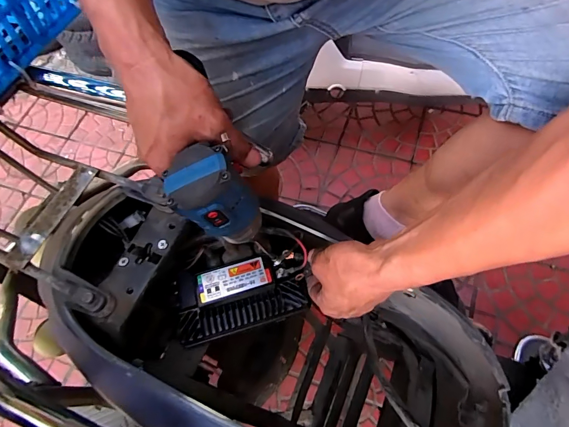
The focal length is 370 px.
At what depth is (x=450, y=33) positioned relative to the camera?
13.09 inches

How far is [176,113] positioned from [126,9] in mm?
77

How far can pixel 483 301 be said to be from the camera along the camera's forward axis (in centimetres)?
100.9

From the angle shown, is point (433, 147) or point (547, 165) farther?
point (433, 147)

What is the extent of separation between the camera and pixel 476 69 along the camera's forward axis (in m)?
0.330

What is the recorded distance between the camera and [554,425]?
413 millimetres

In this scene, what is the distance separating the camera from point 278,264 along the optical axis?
17.93 inches

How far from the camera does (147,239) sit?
40.9 centimetres

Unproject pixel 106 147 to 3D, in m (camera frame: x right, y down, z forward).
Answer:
(-0.653, -0.241, 1.390)

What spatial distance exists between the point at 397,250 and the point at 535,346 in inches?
23.41

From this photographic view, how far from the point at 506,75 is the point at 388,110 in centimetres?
108.9

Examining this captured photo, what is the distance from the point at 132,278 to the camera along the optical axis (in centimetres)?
39.1

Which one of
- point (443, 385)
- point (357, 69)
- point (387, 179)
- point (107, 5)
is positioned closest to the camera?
point (107, 5)

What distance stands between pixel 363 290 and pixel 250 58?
0.311 metres

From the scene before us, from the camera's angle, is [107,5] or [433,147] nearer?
[107,5]

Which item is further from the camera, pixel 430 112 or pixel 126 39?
pixel 430 112

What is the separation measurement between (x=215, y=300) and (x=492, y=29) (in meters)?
0.377

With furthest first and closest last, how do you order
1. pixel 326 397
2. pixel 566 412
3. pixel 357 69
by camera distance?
1. pixel 357 69
2. pixel 326 397
3. pixel 566 412

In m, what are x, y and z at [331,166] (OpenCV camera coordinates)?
(0.156, -0.158, 1.252)

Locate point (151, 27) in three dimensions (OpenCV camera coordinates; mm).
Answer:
(-100, -139, 284)

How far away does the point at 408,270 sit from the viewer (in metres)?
0.303

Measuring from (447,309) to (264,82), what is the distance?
36.6cm

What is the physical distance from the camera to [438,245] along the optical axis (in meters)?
0.277
